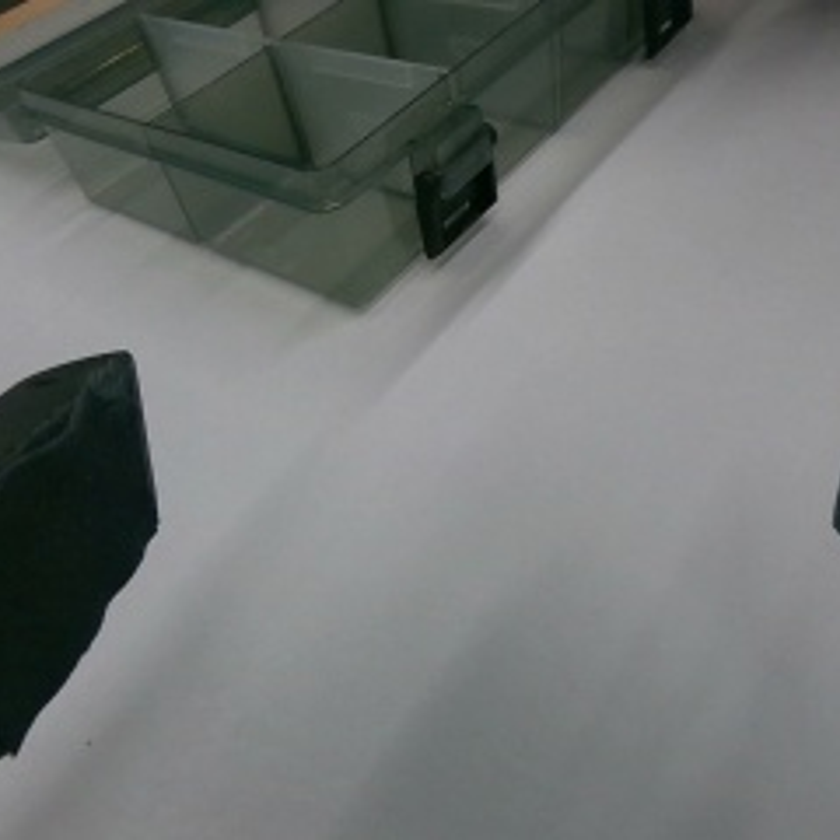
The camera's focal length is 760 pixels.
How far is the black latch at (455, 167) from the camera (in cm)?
18.5
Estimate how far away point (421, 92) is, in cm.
17.6
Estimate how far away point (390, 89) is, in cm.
19.8
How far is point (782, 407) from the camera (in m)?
0.15
